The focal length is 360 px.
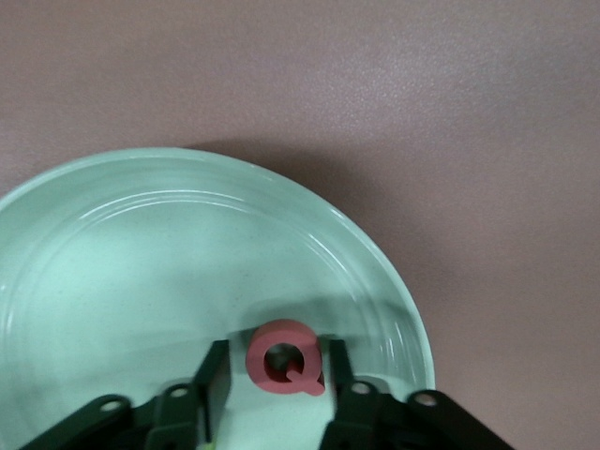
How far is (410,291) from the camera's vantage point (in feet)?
0.510

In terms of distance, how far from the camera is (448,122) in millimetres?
139

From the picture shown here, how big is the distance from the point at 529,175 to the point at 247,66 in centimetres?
11.8

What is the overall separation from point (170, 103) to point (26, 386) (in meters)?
0.142

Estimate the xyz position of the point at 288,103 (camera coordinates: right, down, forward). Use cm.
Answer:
(-0.5, -4.7, 14.0)

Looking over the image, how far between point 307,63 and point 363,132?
0.033 meters

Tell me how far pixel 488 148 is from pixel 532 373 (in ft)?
0.343

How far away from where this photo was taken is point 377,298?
0.141m

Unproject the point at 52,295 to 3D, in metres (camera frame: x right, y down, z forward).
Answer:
(-0.108, 0.030, 0.155)

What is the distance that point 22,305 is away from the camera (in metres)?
0.154

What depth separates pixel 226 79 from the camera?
0.454 feet

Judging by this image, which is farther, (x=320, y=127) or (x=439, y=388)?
(x=439, y=388)

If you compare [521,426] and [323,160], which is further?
[521,426]

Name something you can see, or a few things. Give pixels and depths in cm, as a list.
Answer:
- pale mint green round plate [142,263]: 15.2 cm

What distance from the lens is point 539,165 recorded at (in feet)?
0.466

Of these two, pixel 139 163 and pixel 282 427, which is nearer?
pixel 139 163

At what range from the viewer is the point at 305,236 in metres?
0.143

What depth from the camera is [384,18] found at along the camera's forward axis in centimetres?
13.2
